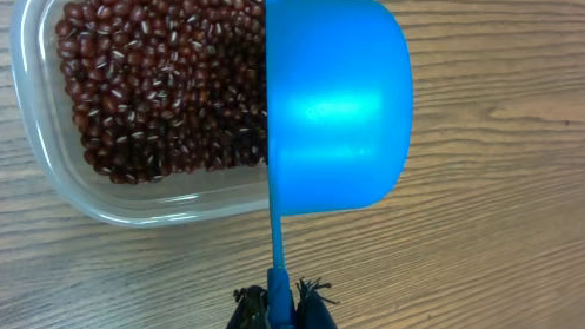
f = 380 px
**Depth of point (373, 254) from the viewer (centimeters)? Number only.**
32.0

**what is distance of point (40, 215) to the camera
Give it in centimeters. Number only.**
21.4

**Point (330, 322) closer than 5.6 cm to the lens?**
no

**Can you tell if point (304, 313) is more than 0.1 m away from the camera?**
no

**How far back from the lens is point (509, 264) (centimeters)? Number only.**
39.8

